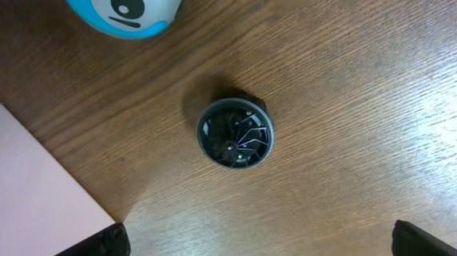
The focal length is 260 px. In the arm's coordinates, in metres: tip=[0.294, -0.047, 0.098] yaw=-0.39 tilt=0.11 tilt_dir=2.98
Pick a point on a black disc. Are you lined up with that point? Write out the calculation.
Black disc: at (236, 133)
Where the gripper would land: (267, 139)
Gap right in the picture ≈ -0.020 m
Gap up in the picture ≈ 0.005 m
Picture right, in the arm's axes = (cos(yaw), sin(yaw)) = (cos(-0.39), sin(-0.39)) = (0.925, -0.380)
Picture up, in the arm's axes = (-sin(yaw), cos(yaw)) = (0.380, 0.925)
Move = gap right · picture right + gap up · picture up = -0.020 · (0.925, -0.380) + 0.005 · (0.380, 0.925) = (-0.017, 0.012) m
Goal = tip + move = (0.294, -0.047) + (-0.017, 0.012) = (0.277, -0.035) m
Distance to move = √((-0.017)² + 0.012²) = 0.021 m
Lined up (within 0.02 m)? 0.021 ≥ 0.02, so no
